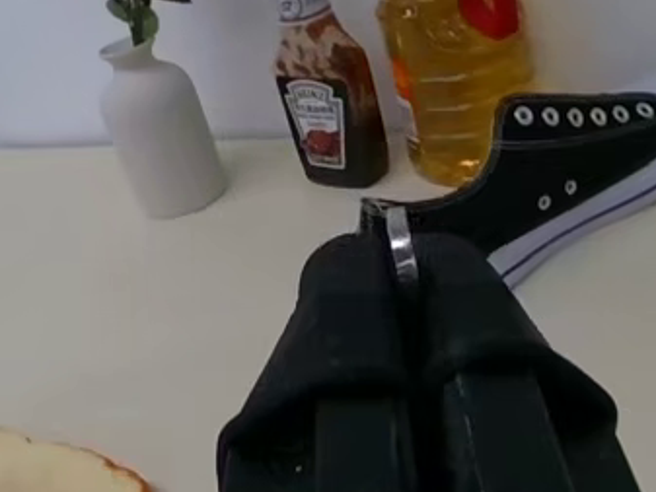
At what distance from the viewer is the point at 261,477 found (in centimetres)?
6.4

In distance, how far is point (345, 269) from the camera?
82mm

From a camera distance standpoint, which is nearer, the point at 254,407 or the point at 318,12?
the point at 254,407

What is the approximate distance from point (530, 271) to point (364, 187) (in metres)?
0.169

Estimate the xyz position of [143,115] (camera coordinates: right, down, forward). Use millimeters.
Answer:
(-137, -97, 562)

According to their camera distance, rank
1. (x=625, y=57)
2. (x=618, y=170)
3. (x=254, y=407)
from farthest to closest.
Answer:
(x=625, y=57) > (x=618, y=170) > (x=254, y=407)

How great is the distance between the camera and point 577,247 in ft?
1.471

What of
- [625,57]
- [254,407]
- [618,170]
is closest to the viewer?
[254,407]

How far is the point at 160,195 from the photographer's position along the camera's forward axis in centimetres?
60.1

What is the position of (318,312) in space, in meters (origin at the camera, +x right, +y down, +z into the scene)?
(-0.001, 0.006, 0.073)

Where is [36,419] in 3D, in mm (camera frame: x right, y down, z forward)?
(-166, 99, 439)

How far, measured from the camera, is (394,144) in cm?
59.9

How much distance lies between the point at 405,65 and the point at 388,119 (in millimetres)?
102

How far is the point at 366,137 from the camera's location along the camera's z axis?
0.552 meters

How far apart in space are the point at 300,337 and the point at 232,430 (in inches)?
0.42

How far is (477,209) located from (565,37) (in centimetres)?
20.7

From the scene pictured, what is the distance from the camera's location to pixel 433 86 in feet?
1.655

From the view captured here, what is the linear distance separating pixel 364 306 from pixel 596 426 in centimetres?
2.3

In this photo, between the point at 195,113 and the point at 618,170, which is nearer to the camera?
the point at 618,170

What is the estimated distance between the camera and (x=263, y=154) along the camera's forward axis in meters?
0.669

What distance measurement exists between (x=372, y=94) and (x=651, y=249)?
0.705ft

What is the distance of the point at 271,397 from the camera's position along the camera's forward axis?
6.5 centimetres

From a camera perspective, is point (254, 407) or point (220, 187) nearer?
point (254, 407)
